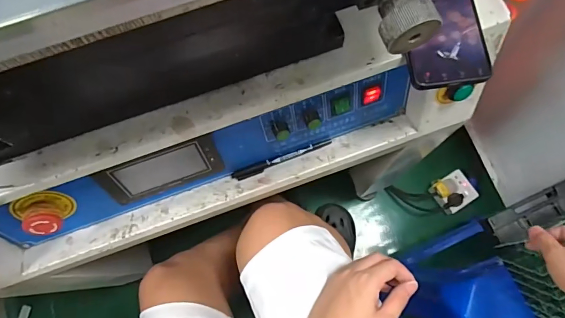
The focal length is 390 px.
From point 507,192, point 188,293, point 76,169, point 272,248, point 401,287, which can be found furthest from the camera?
point 507,192

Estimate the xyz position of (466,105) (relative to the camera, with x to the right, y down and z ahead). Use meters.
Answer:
(0.238, -0.069, 0.501)

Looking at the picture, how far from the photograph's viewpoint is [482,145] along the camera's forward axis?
98.6 centimetres

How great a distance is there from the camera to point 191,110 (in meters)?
0.378

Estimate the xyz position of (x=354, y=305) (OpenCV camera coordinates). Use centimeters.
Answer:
(7.4, 15.1, 39.7)

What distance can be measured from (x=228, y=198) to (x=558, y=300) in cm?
42.9

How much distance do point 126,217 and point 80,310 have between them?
2.089 ft

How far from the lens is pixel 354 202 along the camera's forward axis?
1.063 meters

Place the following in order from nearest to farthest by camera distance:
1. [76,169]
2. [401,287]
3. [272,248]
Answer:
[76,169], [401,287], [272,248]

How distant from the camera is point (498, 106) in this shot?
0.909 m

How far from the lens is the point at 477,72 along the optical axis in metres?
0.374

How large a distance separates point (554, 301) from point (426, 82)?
0.341 meters

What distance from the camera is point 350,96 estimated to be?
46.8 centimetres

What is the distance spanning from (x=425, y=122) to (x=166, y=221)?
1.170ft

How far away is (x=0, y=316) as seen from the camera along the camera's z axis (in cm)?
90.9

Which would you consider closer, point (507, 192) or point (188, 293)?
point (188, 293)

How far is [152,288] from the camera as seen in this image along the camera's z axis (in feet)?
1.874

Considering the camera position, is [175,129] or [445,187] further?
[445,187]

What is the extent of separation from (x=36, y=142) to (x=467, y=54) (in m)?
0.420

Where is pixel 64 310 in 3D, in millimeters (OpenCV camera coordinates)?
(-540, 377, 961)

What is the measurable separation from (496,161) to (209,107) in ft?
2.745

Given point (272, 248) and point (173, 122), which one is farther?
point (272, 248)

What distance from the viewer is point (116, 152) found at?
0.370 metres
